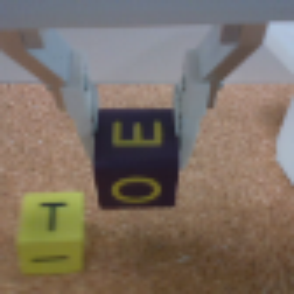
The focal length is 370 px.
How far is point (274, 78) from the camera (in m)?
0.434
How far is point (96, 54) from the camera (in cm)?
36.8
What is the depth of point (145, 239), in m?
0.250
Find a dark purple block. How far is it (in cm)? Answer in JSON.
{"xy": [127, 176], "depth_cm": 18.1}
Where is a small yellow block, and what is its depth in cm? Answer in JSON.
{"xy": [50, 232], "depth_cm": 20.4}
